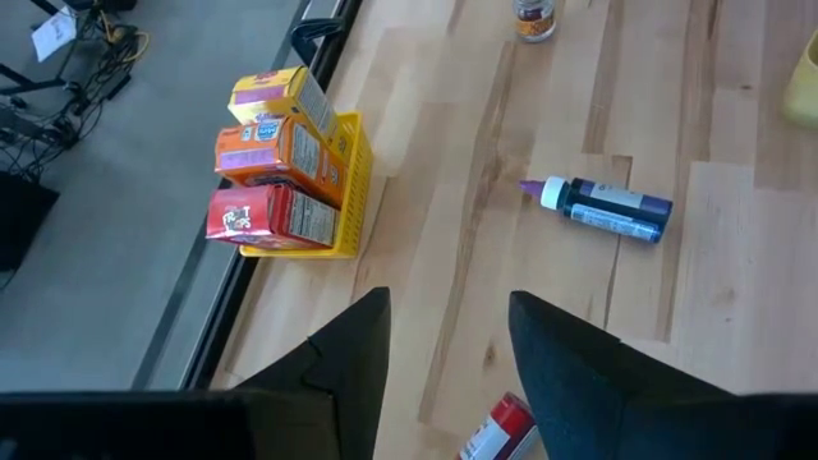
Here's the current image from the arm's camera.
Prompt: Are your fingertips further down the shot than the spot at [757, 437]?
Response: no

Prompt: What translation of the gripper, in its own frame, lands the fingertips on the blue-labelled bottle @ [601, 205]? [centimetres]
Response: right: 13.8, down: 3.4 and forward: 21.8

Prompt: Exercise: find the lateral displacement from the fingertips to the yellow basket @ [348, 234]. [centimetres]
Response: left: 7.2

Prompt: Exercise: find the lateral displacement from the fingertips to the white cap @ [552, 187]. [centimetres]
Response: right: 10.7

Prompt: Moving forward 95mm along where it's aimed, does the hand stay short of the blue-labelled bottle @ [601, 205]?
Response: yes

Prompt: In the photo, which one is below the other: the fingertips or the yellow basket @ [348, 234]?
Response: the fingertips

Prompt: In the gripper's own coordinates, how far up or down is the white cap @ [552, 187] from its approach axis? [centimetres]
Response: down: 2.7

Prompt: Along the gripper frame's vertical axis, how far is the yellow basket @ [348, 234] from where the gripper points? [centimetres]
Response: down: 8.0

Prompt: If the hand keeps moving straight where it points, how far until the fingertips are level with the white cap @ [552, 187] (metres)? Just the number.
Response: 0.245

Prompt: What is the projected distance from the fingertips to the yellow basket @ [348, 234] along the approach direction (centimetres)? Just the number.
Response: 27.4

